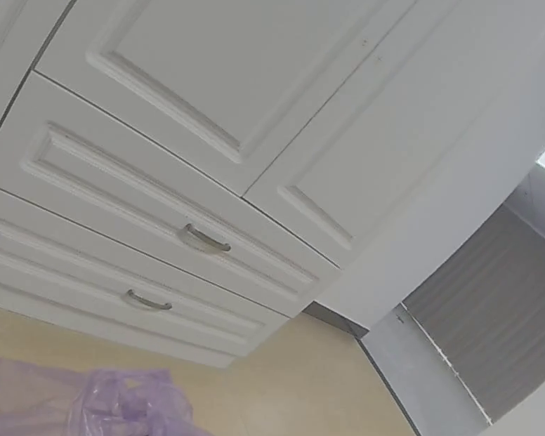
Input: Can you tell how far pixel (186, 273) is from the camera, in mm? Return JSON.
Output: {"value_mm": 702}
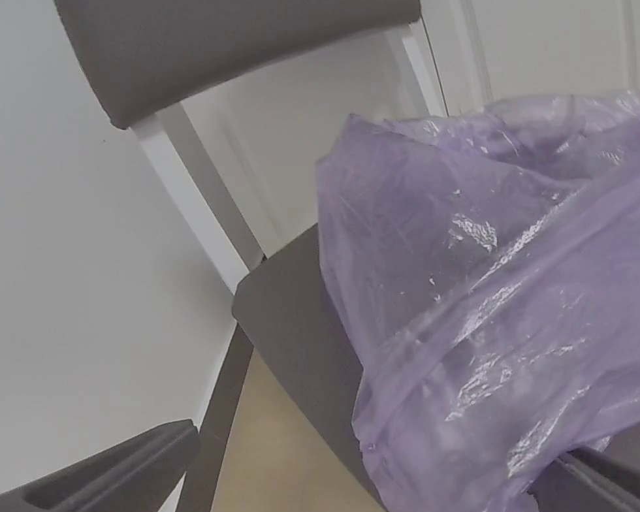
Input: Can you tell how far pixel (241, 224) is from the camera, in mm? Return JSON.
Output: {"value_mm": 624}
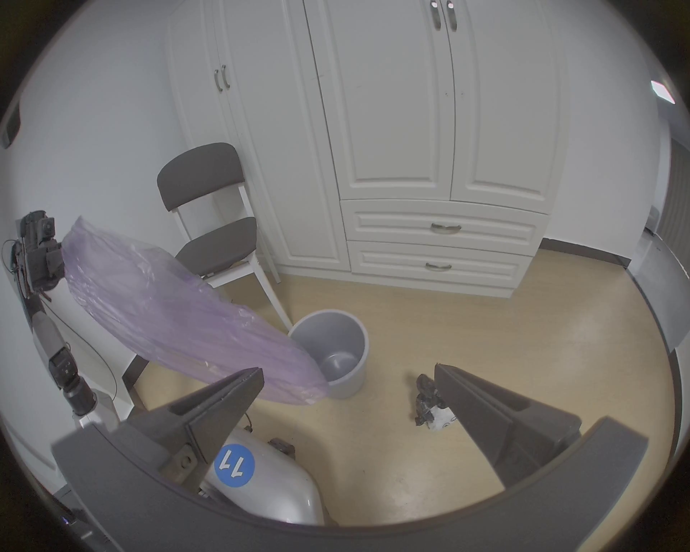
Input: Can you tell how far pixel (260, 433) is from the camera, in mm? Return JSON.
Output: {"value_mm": 478}
